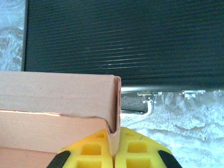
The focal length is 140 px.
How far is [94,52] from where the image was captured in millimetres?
182

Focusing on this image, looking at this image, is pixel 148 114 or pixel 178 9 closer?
pixel 178 9

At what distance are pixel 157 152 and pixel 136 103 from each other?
164mm

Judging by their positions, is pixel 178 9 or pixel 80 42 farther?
pixel 80 42

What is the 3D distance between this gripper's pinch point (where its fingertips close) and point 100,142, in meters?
0.023

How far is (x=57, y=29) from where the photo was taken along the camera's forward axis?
0.659ft

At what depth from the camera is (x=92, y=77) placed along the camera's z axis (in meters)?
0.073

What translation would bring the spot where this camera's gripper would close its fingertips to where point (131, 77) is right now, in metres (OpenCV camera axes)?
(0.022, -0.043, 0.073)

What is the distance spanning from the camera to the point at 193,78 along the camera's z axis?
0.150 meters

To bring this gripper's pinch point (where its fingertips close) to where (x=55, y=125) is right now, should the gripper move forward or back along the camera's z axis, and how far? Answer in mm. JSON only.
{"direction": "forward", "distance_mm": 20}

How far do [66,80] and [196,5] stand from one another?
6.77 inches

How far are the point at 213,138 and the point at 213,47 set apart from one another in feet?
0.428

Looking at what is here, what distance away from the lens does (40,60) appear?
0.202 meters

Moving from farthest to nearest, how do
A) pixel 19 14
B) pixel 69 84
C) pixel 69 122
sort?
pixel 19 14 → pixel 69 122 → pixel 69 84

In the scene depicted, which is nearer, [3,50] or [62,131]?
[62,131]

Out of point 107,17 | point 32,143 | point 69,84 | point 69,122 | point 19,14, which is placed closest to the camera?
point 69,84

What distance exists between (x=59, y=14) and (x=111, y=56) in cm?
10.7

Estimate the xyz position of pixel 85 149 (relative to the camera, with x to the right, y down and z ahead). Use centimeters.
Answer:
(-1.4, 3.3, 6.9)

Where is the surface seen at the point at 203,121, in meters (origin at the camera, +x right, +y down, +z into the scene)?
(0.133, 0.054, 0.198)

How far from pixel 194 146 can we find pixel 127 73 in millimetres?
148

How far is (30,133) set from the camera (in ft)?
0.415

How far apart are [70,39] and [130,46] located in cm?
8.6

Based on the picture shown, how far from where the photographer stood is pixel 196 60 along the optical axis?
0.150m

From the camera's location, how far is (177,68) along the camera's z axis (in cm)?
15.4

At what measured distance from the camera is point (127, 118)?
22.5 centimetres

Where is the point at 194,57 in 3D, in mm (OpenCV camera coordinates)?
(92, -30, 150)

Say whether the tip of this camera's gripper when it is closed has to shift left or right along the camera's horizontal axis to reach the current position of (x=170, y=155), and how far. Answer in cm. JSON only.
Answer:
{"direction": "right", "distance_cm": 2.5}
